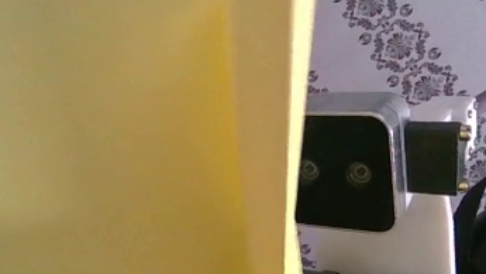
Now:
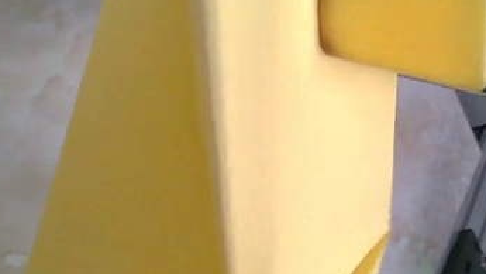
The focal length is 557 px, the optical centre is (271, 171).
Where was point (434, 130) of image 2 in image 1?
out of view
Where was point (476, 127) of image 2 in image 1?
out of view
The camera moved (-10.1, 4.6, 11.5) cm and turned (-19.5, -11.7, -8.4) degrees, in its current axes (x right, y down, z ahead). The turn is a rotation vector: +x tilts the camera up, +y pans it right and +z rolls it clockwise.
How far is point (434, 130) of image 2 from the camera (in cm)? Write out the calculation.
In image 1: out of view, so can't triangulate
Depth ≈ 50.9 cm
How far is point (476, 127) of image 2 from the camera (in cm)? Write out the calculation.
In image 1: out of view, so can't triangulate
Depth ≈ 66.1 cm
